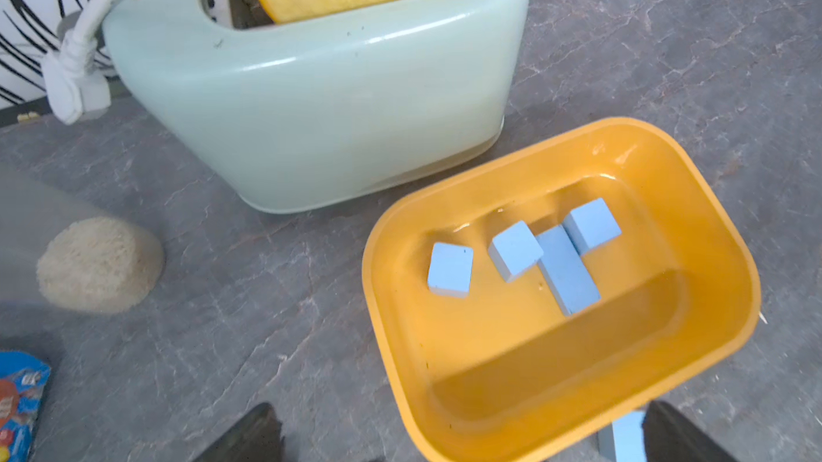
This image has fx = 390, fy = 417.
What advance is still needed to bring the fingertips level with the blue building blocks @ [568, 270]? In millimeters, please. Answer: approx. 177 mm
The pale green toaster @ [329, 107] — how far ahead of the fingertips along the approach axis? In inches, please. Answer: approx. 5.9 in
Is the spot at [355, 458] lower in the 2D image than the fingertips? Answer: yes
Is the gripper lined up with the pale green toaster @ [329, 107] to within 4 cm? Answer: no
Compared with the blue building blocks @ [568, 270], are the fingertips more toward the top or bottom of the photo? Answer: bottom
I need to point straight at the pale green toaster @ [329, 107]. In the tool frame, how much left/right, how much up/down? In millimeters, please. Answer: left: 72 mm; up: 27 mm
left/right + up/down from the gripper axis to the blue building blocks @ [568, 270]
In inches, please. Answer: right: 3.2 in; down: 3.9 in
